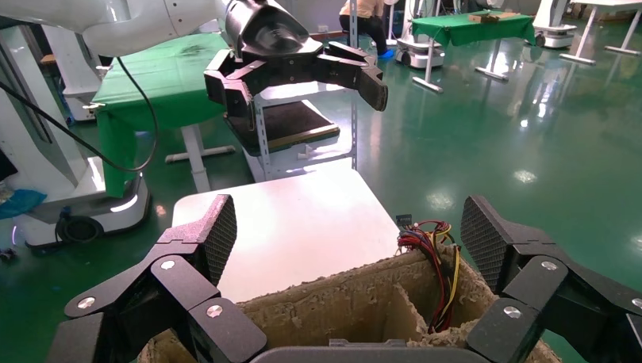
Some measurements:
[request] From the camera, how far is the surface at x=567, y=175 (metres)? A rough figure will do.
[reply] 2.3 meters
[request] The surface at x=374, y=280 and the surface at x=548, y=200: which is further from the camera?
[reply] the surface at x=548, y=200
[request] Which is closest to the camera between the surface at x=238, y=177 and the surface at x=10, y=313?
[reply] the surface at x=10, y=313
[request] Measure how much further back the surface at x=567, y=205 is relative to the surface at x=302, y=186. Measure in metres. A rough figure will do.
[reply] 0.9 meters
